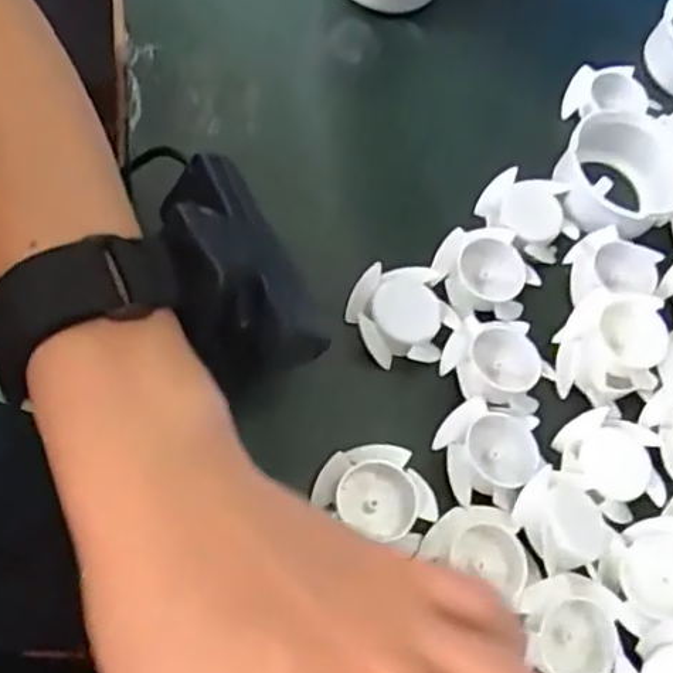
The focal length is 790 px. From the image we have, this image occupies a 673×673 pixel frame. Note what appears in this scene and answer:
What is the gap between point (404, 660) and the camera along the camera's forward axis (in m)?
0.198

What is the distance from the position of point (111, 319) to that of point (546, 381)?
0.559ft

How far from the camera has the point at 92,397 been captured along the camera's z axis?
19.8cm

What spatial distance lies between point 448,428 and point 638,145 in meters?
0.165

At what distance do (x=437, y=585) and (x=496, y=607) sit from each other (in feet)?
0.058

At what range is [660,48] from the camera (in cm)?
39.3

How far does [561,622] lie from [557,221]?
0.162m

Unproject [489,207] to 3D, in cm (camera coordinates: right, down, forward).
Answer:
(6.3, -5.4, 33.6)

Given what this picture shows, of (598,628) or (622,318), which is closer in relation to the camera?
(598,628)

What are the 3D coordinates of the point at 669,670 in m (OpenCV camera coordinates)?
(0.105, 0.107, 0.256)

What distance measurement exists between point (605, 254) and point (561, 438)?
84 mm

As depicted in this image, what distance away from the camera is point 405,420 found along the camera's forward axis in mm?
299

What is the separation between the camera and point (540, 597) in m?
0.266

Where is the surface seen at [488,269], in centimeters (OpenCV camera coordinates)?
(6.1, -2.7, 32.4)

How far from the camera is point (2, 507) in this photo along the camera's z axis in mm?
428

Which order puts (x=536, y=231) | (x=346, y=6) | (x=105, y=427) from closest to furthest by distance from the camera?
(x=105, y=427) → (x=536, y=231) → (x=346, y=6)

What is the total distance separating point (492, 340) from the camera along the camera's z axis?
0.312 m

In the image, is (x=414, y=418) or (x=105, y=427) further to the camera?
(x=414, y=418)

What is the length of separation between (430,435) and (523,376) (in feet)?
0.143

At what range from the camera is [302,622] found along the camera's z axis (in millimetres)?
192

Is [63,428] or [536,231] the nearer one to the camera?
[63,428]

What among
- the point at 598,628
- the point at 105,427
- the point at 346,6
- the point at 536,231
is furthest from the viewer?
the point at 346,6

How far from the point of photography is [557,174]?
0.347 m
